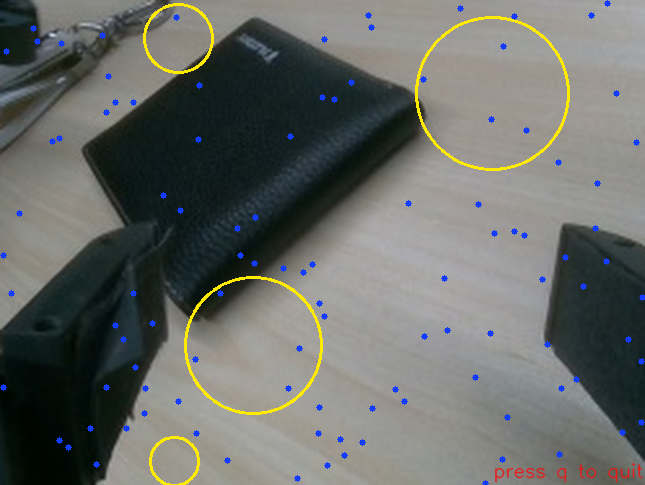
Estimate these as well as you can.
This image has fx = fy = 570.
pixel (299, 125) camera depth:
0.187 m.
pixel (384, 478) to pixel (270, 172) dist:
0.096 m.
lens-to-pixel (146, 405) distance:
0.175 m.
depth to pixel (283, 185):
0.177 m.
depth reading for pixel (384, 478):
0.137 m.
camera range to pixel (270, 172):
0.181 m.
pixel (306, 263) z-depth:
0.177 m.
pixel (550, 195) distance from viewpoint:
0.156 m.
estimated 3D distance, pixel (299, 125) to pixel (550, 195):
0.081 m.
